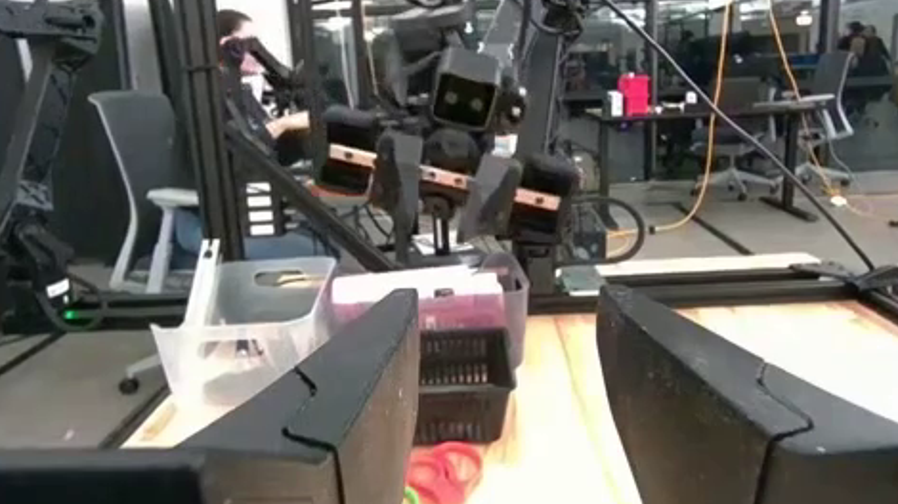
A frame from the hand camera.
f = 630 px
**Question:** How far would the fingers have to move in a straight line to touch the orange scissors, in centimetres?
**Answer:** around 36.9 centimetres

